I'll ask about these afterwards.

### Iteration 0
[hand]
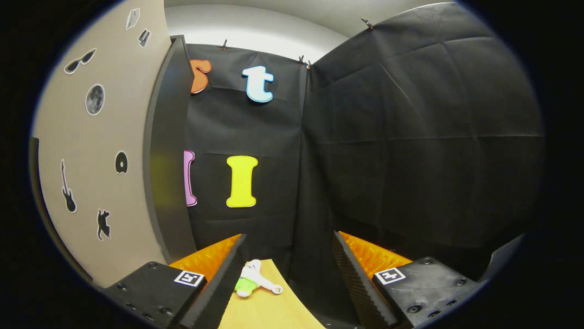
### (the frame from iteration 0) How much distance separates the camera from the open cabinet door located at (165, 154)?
0.360 metres

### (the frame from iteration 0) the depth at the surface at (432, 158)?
0.395 metres


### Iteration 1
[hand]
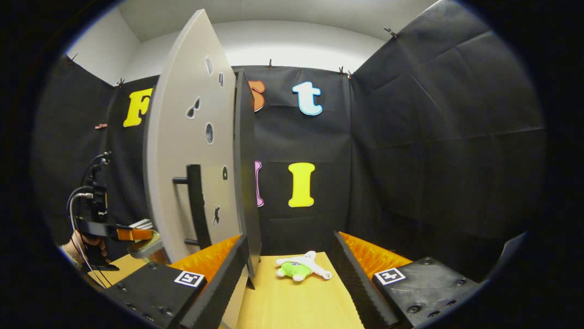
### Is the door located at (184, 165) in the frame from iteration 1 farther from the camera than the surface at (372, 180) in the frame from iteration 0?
No

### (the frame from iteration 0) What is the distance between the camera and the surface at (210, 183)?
0.741 metres

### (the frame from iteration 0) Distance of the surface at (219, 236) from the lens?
0.767 metres

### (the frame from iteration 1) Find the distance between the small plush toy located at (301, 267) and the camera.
0.601 metres

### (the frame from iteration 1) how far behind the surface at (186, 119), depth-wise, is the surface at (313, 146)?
0.791 metres

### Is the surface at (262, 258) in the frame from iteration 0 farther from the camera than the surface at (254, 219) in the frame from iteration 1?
Yes

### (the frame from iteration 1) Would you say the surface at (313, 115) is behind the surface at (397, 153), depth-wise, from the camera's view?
Yes

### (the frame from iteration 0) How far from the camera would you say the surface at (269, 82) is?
0.860 metres

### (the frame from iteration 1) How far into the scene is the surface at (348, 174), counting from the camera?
1.053 metres

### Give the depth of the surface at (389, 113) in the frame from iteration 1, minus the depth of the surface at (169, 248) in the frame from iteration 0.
0.426 metres

